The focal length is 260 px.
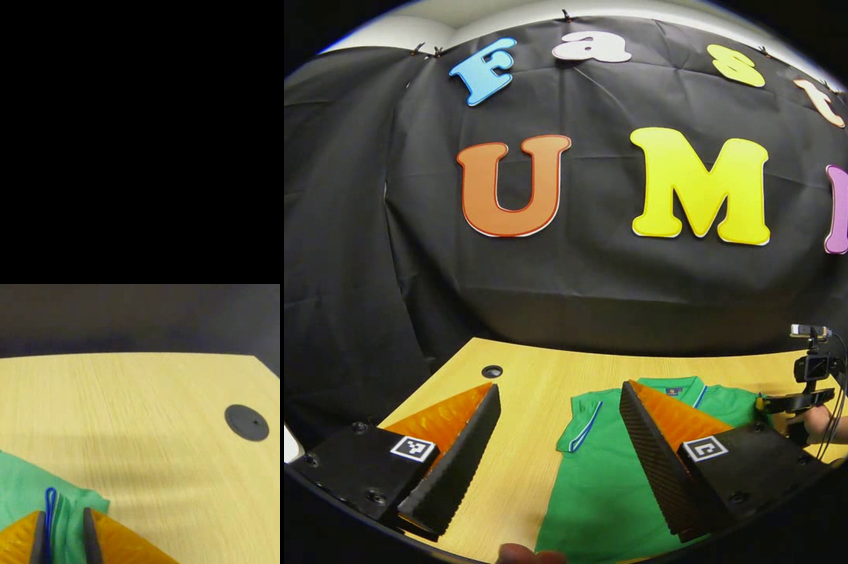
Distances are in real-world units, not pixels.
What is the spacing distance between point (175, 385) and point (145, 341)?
106 mm

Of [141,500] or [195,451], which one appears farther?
[195,451]

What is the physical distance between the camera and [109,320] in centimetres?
29.4

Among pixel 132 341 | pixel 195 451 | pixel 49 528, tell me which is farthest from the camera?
pixel 132 341

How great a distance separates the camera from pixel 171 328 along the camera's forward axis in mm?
332

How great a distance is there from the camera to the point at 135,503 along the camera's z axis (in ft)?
0.531

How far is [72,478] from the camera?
16.4cm

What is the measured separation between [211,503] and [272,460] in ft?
0.308

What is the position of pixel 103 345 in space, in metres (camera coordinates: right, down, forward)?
(-0.045, -0.120, 0.321)

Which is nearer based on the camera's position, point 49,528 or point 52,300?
point 49,528

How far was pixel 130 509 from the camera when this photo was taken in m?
0.158

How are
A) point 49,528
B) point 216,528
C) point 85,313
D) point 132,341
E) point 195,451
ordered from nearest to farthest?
1. point 49,528
2. point 216,528
3. point 195,451
4. point 85,313
5. point 132,341

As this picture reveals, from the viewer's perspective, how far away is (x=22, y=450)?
17.2 cm

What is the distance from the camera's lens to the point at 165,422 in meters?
0.229

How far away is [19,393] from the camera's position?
220 millimetres

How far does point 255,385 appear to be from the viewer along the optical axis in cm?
32.1

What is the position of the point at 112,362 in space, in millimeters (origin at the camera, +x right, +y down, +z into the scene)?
(-31, -84, 293)

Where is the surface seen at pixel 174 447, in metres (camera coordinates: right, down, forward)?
(0.030, 0.022, 0.207)

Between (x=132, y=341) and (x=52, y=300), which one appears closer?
(x=52, y=300)

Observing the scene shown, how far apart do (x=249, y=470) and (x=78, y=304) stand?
0.886ft

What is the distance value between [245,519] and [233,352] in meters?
0.325

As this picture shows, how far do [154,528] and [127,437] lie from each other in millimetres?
88

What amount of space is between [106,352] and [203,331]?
0.507ft
